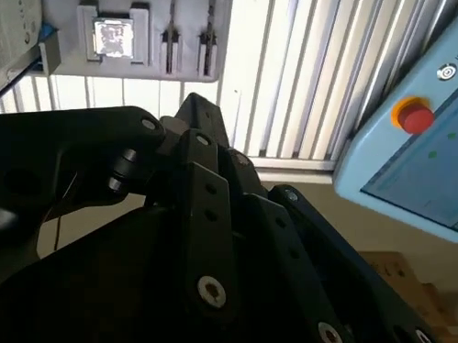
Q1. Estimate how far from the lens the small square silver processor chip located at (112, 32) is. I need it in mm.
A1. about 335 mm

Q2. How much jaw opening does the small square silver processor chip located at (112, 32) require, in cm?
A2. about 3.6 cm

